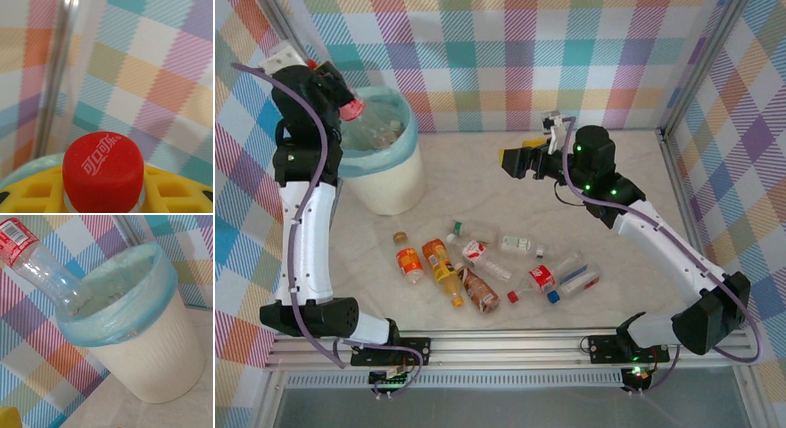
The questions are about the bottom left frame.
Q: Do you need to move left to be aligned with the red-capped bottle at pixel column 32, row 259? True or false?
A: True
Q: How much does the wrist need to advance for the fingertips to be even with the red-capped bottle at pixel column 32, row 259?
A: Still 28.4 centimeters.
